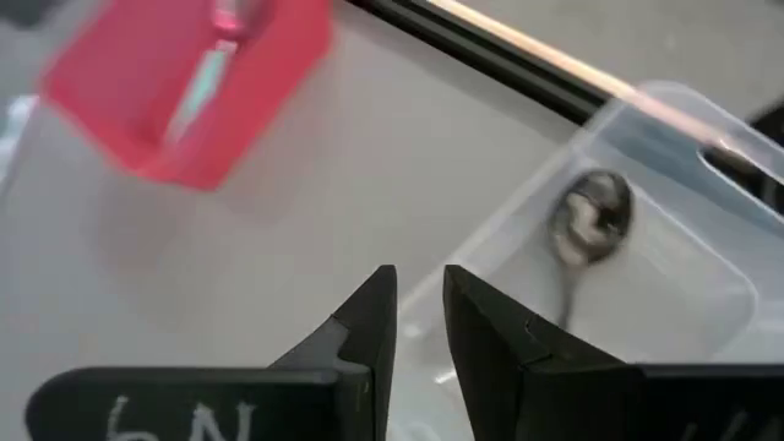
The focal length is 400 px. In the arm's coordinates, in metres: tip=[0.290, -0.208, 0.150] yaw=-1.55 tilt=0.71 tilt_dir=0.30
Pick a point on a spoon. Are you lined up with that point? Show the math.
Spoon: pixel (586, 221)
Where the gripper would land if it went straight down: (461, 318)
Gap right in the picture ≈ 0.075 m
Gap up in the picture ≈ 0.052 m
Picture right, in the arm's axes = (cos(yaw), sin(yaw)) = (cos(-1.55), sin(-1.55)) = (0.021, -1.000)
Picture up, in the arm's axes = (-sin(yaw), cos(yaw)) = (1.000, 0.021)
Move = gap right × picture right + gap up × picture up = 0.075 × (0.021, -1.000) + 0.052 × (1.000, 0.021) = (0.054, -0.074) m
New position = tip + move = (0.290, -0.208) + (0.054, -0.074) = (0.344, -0.282) m
Length of the move = √(0.054² + (-0.074)²) = 0.092 m
Lined up (within 0.02 m)? 0.092 ≥ 0.02, so no
